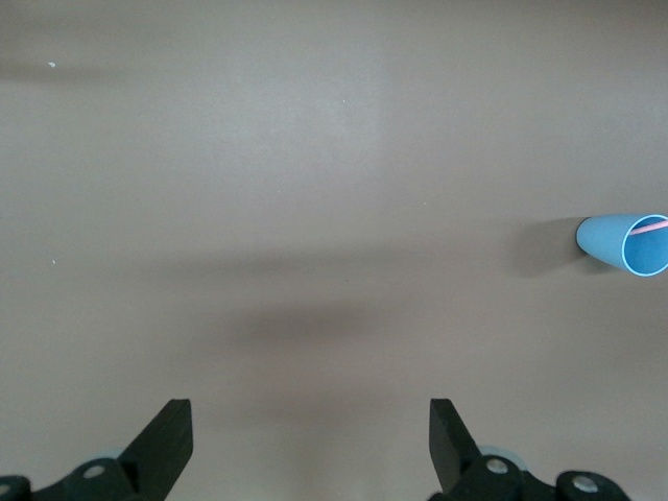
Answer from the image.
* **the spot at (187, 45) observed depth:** 50.0 cm
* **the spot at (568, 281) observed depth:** 61.5 cm
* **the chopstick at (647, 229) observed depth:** 52.7 cm
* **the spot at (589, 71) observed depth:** 55.6 cm
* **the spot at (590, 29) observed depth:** 54.5 cm
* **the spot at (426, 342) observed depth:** 61.1 cm
